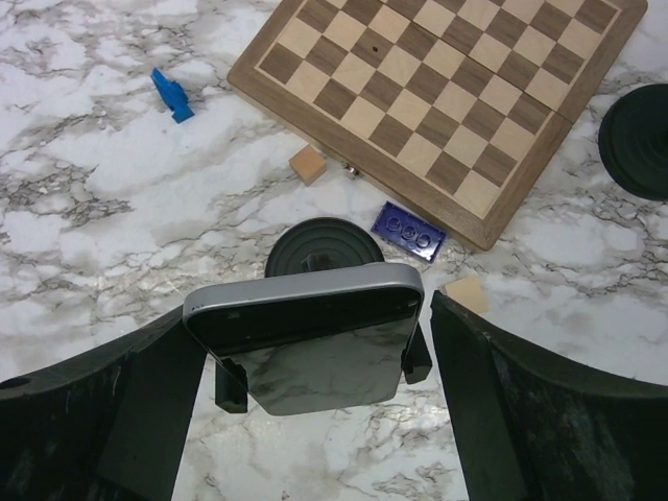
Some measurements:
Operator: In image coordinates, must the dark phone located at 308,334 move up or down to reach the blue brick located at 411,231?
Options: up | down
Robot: up
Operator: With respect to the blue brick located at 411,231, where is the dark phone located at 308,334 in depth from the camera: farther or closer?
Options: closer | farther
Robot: closer
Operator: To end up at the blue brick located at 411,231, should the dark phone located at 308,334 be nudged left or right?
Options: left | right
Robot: right
